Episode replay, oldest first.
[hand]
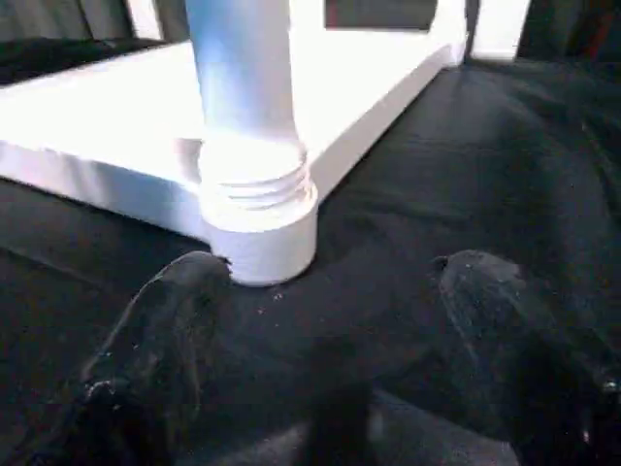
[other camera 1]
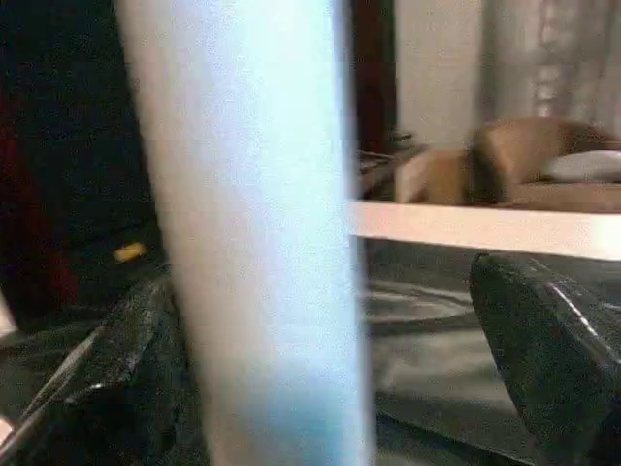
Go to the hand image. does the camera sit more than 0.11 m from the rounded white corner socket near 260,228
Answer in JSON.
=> {"result": true}
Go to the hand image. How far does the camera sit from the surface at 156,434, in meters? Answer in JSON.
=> {"result_m": 0.063}
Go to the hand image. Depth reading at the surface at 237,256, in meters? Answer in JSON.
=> {"result_m": 0.181}
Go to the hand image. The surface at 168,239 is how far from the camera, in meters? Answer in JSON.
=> {"result_m": 0.222}
